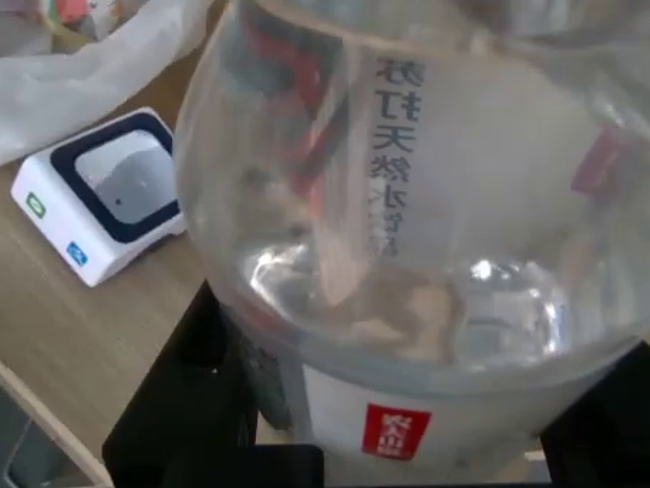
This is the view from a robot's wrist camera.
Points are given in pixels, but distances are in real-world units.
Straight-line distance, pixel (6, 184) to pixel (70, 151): 6.7 cm.
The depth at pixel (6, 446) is 83.4 cm.
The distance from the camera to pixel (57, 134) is 33.6 cm.
